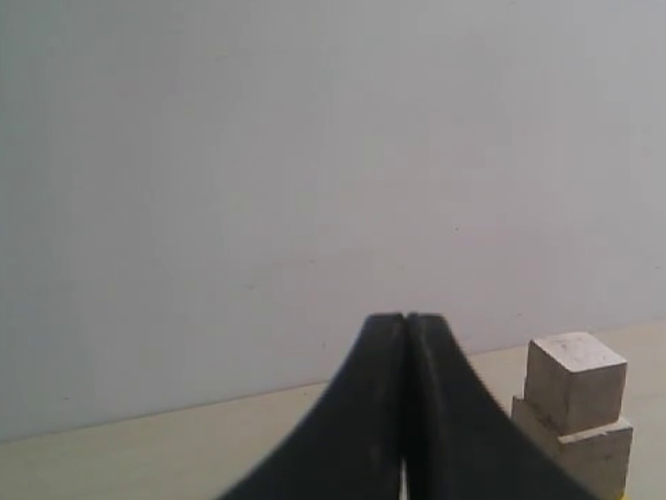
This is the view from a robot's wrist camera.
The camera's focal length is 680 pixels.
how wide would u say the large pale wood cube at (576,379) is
57 mm
